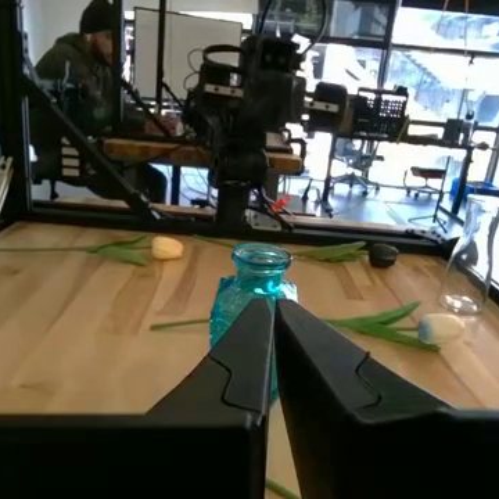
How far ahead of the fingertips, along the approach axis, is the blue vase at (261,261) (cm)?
around 21.5 centimeters
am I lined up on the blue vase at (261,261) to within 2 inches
no
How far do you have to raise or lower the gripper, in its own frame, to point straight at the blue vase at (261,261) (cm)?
down: 7.4 centimeters
